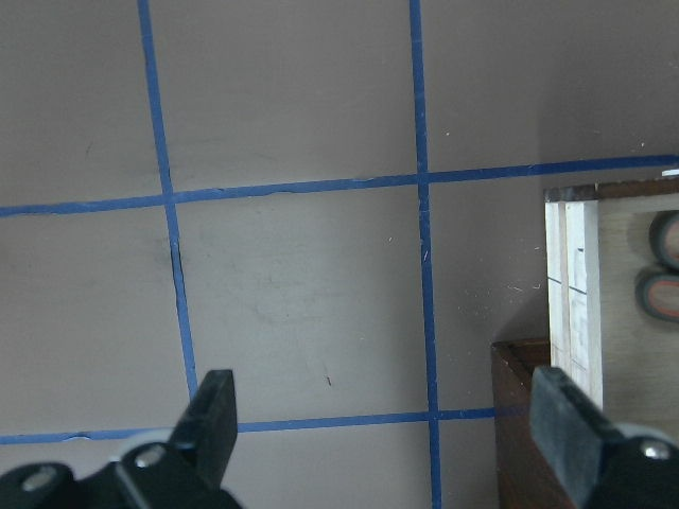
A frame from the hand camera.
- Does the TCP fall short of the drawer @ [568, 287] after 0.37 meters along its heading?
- No.
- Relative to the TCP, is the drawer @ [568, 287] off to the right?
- Yes.
